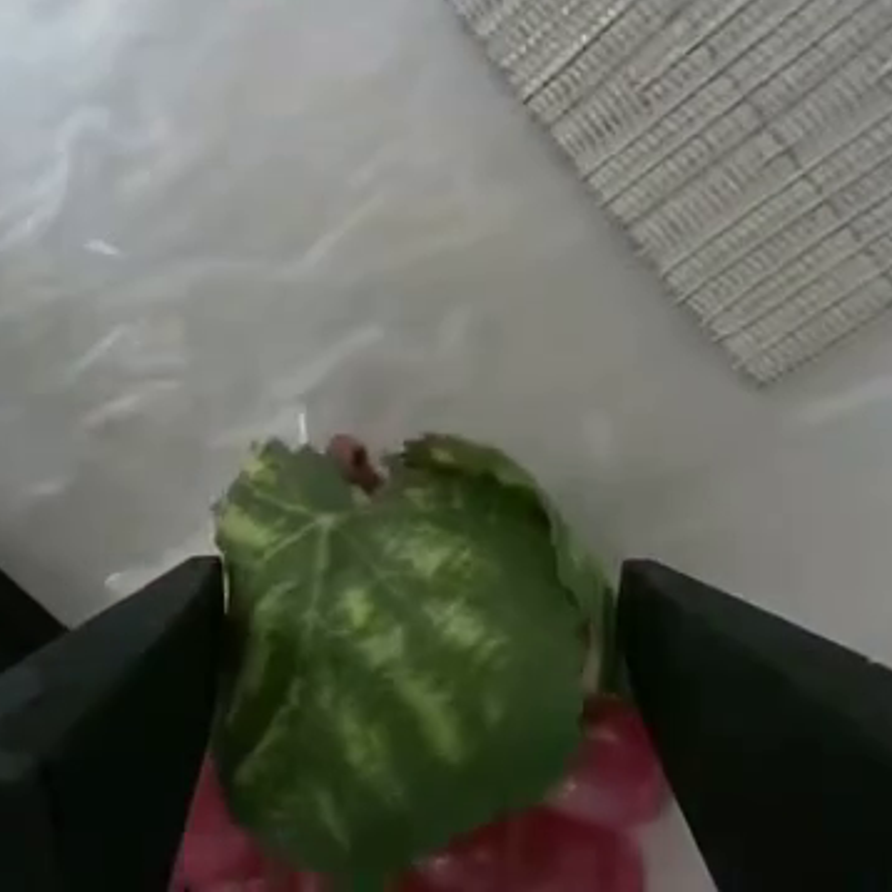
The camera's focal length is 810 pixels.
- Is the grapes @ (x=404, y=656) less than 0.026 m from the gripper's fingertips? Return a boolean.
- true
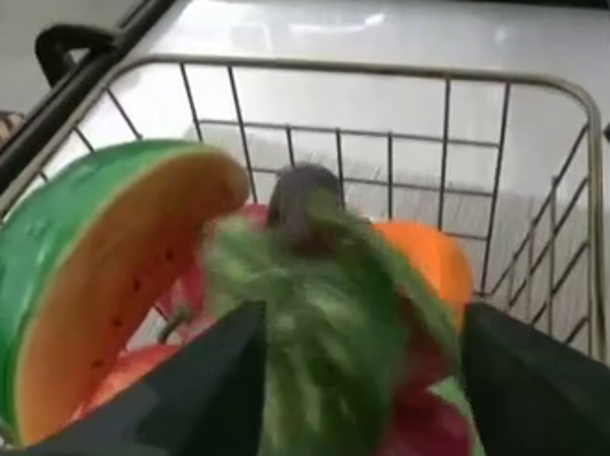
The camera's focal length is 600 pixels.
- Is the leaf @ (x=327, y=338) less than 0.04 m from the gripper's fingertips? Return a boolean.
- true
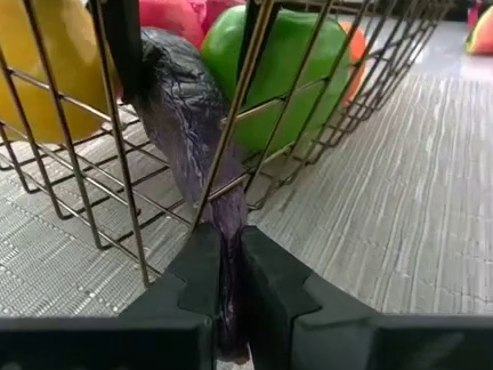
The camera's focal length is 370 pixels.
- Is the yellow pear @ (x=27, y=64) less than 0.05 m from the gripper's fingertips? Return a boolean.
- false
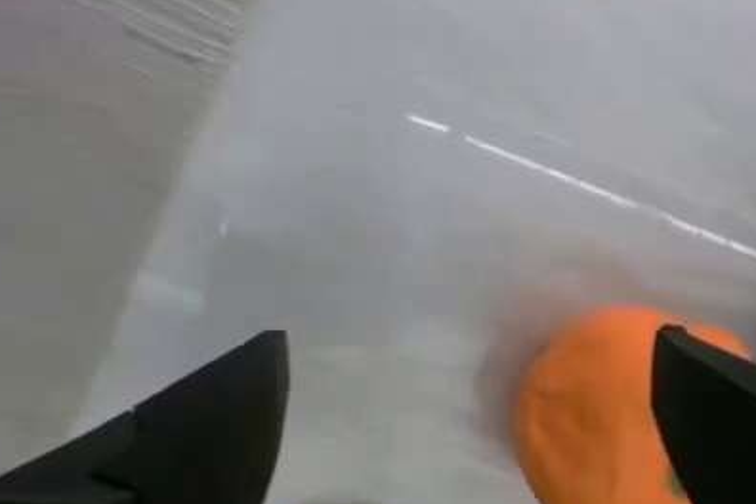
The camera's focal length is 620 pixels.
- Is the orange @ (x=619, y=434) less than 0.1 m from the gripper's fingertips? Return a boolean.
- true
